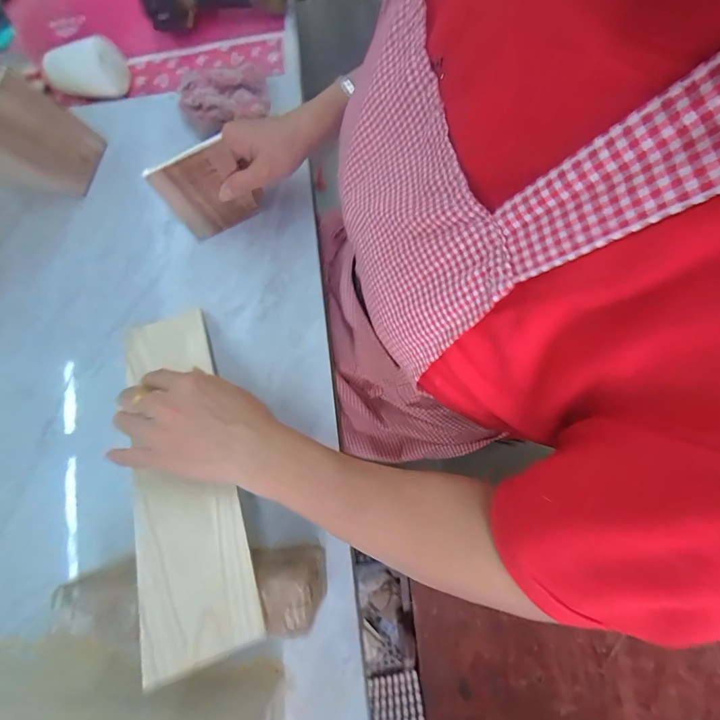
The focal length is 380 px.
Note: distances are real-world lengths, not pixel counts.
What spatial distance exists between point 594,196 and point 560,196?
0.01 m

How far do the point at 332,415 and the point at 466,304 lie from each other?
0.27 m

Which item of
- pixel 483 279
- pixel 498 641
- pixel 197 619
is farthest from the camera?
pixel 498 641

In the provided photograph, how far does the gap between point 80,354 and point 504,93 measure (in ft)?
1.63

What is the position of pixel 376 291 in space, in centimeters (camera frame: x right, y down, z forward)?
(1.3, -5.3, 29.3)

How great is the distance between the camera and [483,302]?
0.17 metres

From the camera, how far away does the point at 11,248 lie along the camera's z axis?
1.622 feet

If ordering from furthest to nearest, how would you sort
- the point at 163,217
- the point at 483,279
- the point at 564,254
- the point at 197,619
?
1. the point at 163,217
2. the point at 197,619
3. the point at 483,279
4. the point at 564,254

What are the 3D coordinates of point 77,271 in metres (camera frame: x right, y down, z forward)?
(-0.358, -0.112, 0.479)

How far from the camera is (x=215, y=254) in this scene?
0.47 m

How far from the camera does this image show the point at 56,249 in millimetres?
485

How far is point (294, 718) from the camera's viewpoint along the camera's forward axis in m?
0.37

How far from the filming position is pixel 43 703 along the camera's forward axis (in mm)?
378

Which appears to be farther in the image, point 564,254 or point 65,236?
point 65,236

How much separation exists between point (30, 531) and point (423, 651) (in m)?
0.56

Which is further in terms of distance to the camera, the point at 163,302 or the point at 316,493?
the point at 163,302

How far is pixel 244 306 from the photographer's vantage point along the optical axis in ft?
1.50

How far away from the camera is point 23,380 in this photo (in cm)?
43.5

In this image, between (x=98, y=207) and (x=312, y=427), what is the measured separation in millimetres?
406

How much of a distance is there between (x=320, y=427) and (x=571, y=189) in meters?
0.34

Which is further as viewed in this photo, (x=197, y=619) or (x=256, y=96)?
(x=256, y=96)

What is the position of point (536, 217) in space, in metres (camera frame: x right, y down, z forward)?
(0.069, -0.056, 0.148)

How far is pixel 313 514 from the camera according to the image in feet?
0.91
